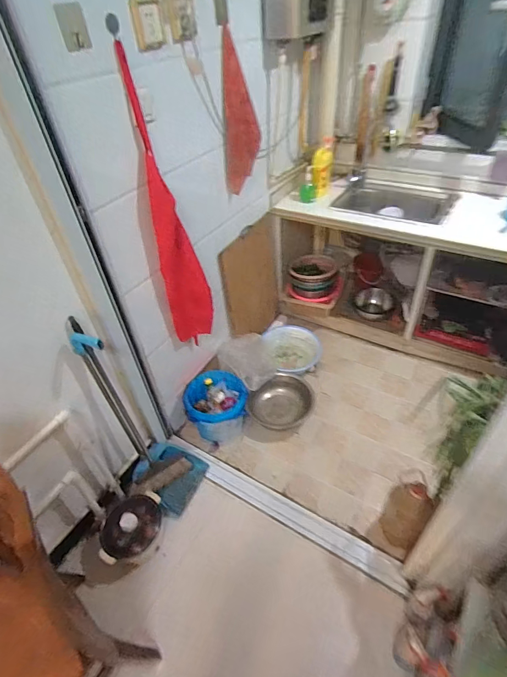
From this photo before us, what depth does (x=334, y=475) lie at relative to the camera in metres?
1.642

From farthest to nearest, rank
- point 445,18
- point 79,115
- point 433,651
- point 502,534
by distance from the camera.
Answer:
point 445,18
point 433,651
point 79,115
point 502,534

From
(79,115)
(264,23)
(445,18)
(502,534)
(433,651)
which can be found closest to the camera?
(502,534)

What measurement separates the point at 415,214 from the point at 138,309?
4.776 ft

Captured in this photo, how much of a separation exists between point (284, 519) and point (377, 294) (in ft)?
4.357

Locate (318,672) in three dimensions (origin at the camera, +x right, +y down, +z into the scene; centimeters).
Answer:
(19.4, 99.4, 111.5)

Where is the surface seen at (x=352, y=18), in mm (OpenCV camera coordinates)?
(436, -1410, 1655)

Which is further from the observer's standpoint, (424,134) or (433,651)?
(424,134)

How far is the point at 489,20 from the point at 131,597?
8.603ft

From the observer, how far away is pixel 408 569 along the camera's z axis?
1.217m

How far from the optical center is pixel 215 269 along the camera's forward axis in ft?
5.470

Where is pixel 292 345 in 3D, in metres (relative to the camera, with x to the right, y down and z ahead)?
(0.226, 0.039, 2.150)

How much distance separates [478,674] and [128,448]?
4.169 feet

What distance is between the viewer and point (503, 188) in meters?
1.763

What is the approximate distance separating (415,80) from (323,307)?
46.88 inches

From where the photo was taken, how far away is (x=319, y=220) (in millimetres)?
1963

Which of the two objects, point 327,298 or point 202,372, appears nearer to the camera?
point 202,372

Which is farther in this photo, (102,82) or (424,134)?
(424,134)

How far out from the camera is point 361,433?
5.781 ft

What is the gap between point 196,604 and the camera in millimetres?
1282

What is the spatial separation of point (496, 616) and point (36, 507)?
1.238 meters

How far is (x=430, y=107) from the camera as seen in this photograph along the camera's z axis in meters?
1.906

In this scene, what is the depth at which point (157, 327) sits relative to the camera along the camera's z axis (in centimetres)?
147.0
